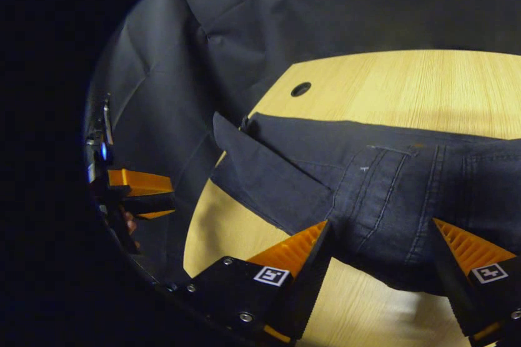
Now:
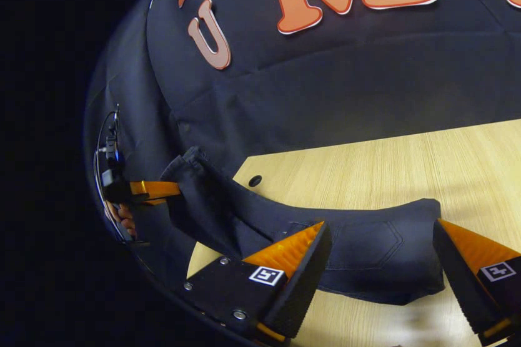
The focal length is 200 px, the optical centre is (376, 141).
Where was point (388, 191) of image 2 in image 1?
[507, 124]
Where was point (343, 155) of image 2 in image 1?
[432, 69]
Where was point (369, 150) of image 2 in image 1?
[468, 69]
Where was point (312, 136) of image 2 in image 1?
[387, 44]
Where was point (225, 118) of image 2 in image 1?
[266, 26]
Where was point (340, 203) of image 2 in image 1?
[439, 131]
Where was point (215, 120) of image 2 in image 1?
[253, 31]
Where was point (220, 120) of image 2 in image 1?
[259, 29]
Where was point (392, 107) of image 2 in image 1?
[506, 23]
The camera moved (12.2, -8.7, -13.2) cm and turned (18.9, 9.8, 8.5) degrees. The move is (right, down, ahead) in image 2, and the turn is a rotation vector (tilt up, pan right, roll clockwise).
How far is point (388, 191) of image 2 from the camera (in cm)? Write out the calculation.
Same point in image 1: (507, 124)
Lens distortion: too large to triangulate
Depth ~ 40.7 cm
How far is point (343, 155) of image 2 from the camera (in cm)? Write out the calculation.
Same point in image 1: (432, 69)
Lens distortion: too large to triangulate
Depth ~ 55.5 cm
